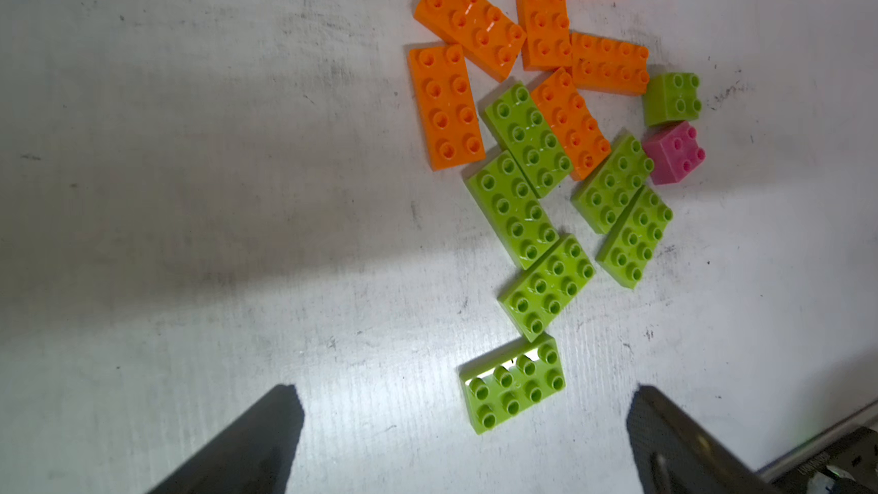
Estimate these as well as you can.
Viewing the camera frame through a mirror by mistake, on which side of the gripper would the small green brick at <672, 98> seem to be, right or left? left
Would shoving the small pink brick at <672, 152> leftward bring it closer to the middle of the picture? yes
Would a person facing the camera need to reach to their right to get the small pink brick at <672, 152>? no
